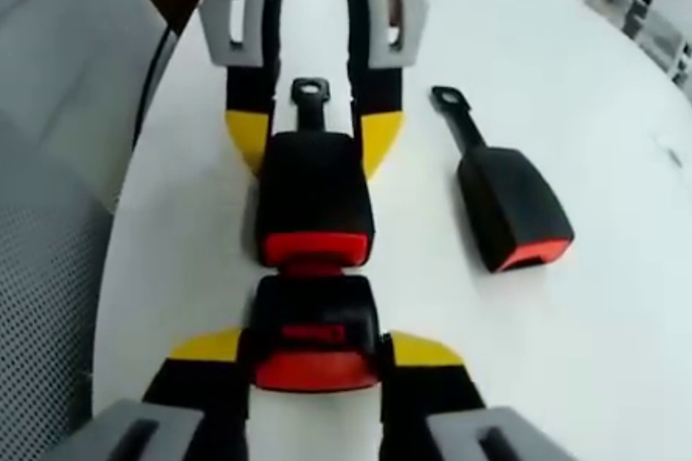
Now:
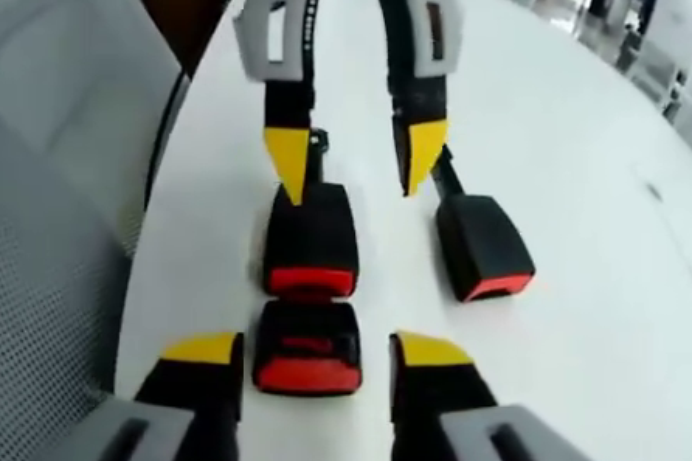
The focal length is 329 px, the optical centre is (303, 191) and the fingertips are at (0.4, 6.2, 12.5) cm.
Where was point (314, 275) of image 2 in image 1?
[319, 241]
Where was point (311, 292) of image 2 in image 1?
[316, 262]
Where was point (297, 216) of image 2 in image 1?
[295, 171]
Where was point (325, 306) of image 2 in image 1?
[334, 280]
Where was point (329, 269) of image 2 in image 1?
[337, 233]
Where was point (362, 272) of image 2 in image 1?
[377, 235]
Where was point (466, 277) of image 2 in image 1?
[498, 242]
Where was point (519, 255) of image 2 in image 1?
[555, 218]
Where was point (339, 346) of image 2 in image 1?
[352, 335]
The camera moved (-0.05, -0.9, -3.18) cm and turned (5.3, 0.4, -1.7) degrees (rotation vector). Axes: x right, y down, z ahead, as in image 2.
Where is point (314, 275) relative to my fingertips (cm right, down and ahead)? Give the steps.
Match in image 1: (319, 241)
Lens distortion: small
With the camera's turn undone = (319, 241) rotated by (-5.3, -0.4, 1.7) degrees = (315, 273)
Disparity in y = 273 - 275 = -2 px, too small to triangulate
Depth ≈ 16.2 cm
Right of the camera = (x - centre x) × depth / focal length = (314 - 303) × 16.2 / 329 = 0.5 cm
Down from the camera = (y - centre y) × depth / focal length = (275 - 191) × 16.2 / 329 = 4.1 cm
Offset = (right, down, depth) - fingertips = (0.5, 4.1, 16.2) - (0.4, 6.2, 12.5) = (0.1, -2.1, 3.7) cm
Between the fingers? no
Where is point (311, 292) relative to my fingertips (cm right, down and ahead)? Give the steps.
Match in image 1: (316, 262)
Lens distortion: small
With the camera's turn undone = (316, 262) rotated by (-5.3, -0.4, 1.7) degrees = (311, 295)
Disparity in y = 295 - 292 = 3 px, too small to triangulate
Depth ≈ 16.8 cm
Right of the camera = (x - centre x) × depth / focal length = (311 - 303) × 16.8 / 329 = 0.4 cm
Down from the camera = (y - centre y) × depth / focal length = (292 - 191) × 16.8 / 329 = 5.2 cm
Offset = (right, down, depth) - fingertips = (0.4, 5.2, 16.8) - (0.4, 6.2, 12.5) = (0.0, -1.0, 4.3) cm
Between the fingers? no
